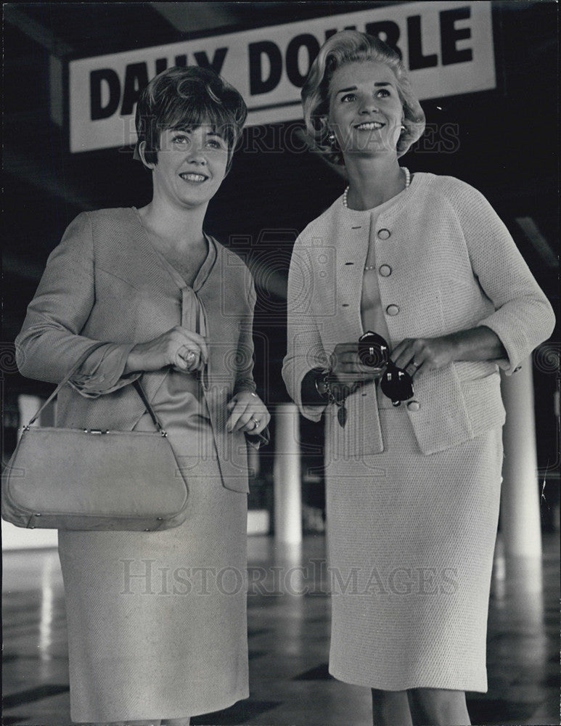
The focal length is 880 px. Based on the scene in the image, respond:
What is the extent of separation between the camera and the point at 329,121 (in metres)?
3.02

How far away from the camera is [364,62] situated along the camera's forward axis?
2982mm

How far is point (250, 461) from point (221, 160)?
40.8 inches

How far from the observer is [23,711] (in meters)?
2.98

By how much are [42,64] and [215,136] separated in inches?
29.9

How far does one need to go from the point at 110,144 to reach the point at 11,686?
1925 mm

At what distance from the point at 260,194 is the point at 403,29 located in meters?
0.77

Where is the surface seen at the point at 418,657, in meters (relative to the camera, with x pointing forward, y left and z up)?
(2.59, -0.41, -0.87)

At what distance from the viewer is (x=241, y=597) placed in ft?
9.52

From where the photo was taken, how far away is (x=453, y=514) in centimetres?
264

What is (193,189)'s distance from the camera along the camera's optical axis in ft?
9.88

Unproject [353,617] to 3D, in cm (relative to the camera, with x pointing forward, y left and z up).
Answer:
(279, -23, -81)

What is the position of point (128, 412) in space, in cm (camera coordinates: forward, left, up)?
(282, 49, -16)

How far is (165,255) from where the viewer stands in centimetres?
297

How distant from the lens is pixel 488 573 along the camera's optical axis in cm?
266

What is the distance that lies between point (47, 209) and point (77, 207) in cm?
11

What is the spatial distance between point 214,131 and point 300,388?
36.6 inches

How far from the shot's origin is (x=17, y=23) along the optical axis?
3.23 metres
